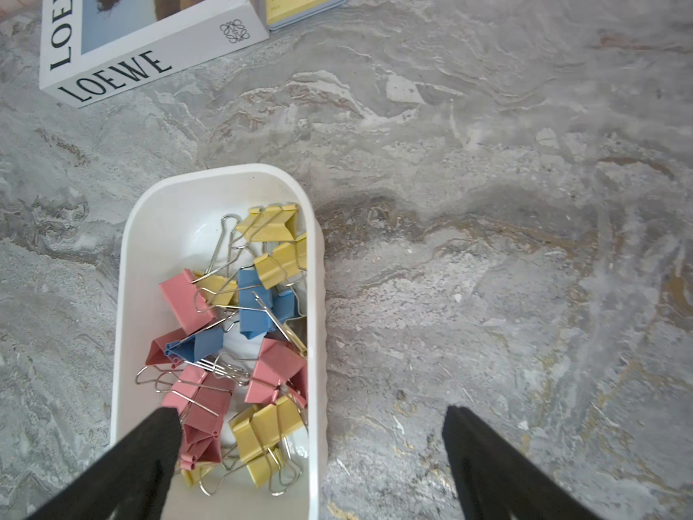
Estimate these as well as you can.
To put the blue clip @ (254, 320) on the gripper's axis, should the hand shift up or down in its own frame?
Down

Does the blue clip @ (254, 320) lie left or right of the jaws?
Left

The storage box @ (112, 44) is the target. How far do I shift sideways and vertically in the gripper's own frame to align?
21.2 centimeters to the left; 13.7 centimeters up

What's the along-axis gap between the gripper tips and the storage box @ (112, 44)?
Approximately 29.8 centimeters

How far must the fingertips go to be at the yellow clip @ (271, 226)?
Approximately 16.3 centimeters

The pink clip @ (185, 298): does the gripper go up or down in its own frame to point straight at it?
Down

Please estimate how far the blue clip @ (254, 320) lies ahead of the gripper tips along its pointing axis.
Approximately 12.0 centimeters

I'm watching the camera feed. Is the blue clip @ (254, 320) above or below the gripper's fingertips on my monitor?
Above

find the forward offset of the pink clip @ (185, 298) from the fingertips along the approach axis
Approximately 14.7 centimeters

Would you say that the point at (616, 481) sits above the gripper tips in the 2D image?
No

